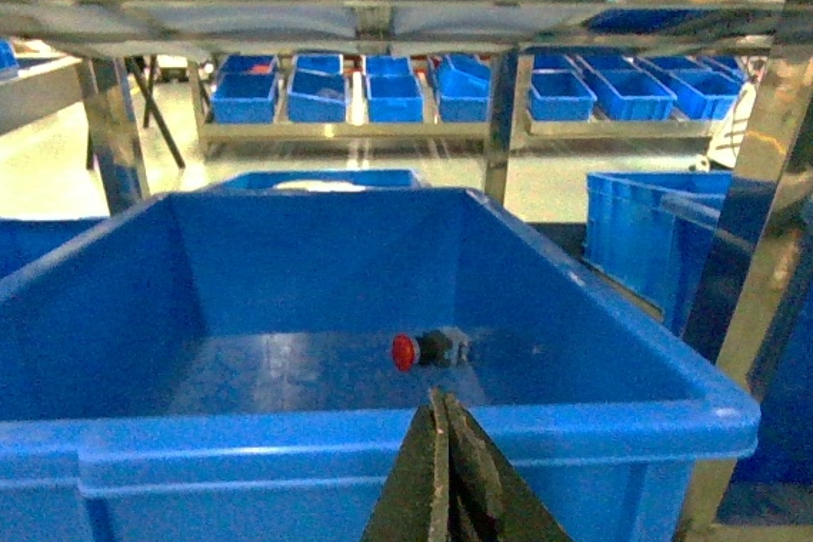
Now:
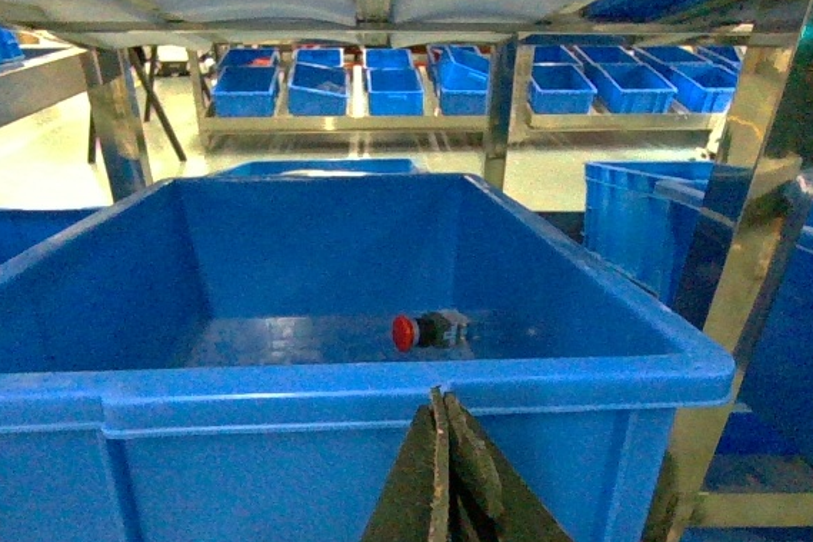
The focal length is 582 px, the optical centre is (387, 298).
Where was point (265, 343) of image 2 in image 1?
[261, 362]
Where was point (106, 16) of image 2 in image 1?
[102, 27]
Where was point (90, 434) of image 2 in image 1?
[67, 491]
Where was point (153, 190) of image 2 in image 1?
[147, 206]
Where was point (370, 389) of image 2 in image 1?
[370, 444]
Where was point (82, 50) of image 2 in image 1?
[77, 60]
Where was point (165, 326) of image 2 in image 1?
[158, 346]
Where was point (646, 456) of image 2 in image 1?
[664, 508]
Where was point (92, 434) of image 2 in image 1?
[68, 491]
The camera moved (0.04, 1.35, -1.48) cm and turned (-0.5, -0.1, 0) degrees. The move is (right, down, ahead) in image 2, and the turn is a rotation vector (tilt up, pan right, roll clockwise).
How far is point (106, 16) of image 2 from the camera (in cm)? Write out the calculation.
In image 1: (102, 27)
Lens distortion: small
With the camera's turn undone = (102, 27) rotated by (0.5, 0.1, 0) degrees = (102, 21)
Parallax in y = 21 - 16 = 5 px, too small to triangulate
Depth ≈ 64.9 cm
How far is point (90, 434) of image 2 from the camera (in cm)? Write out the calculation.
In image 1: (67, 491)
Lens distortion: small
With the camera's turn undone = (67, 491) rotated by (0.5, 0.1, 0) degrees = (69, 485)
Parallax in y = 485 - 434 = 51 px
Pixels from centre = 485 - 298 = 187 px
Depth = (focal length * move down - pixels from centre * move ahead) / parallax = (582 * 1.35 - 187 * (-1.48)) / 51 = (785.7 - (-276.76)) / 51 = 1062.46 / 51 = 20.8 cm
